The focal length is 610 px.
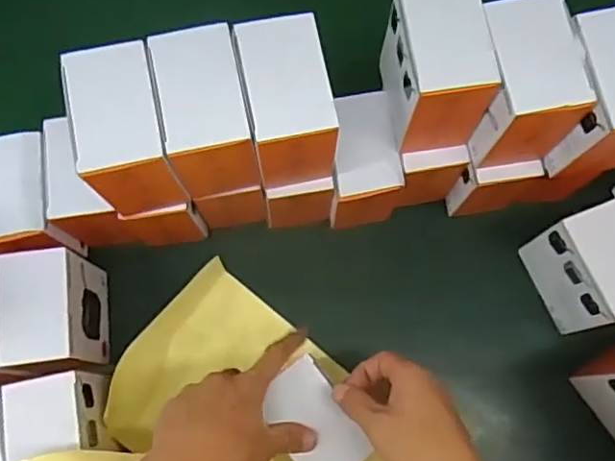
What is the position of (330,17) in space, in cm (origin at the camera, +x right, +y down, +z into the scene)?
(3.6, -33.9, 97.1)

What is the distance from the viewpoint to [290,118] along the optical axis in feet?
1.47

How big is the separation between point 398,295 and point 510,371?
13.7cm

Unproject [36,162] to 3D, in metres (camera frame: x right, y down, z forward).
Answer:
(-0.249, -0.062, 0.559)

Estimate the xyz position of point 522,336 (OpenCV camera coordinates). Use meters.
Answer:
(0.224, 0.111, 0.635)

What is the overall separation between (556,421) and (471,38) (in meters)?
0.39

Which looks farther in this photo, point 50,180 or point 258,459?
point 50,180

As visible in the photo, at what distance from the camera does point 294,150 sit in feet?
1.51

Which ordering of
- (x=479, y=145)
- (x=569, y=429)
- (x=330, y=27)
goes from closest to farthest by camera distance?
1. (x=479, y=145)
2. (x=569, y=429)
3. (x=330, y=27)

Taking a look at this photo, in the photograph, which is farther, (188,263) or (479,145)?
(188,263)

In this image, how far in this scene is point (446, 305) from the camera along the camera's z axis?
2.126 feet

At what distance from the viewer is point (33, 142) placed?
22.04 inches

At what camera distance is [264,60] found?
0.46m

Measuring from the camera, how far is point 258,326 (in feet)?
2.08

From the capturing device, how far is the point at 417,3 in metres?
0.47

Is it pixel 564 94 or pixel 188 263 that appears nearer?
pixel 564 94

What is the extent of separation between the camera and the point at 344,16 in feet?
3.21

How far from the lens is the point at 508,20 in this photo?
0.46m

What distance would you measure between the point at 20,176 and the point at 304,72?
28.8 centimetres

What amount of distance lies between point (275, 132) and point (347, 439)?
0.829 feet

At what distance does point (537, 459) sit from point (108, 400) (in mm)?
419

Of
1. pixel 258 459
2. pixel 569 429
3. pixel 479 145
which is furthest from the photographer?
pixel 569 429

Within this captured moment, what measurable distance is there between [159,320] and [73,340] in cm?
9.3
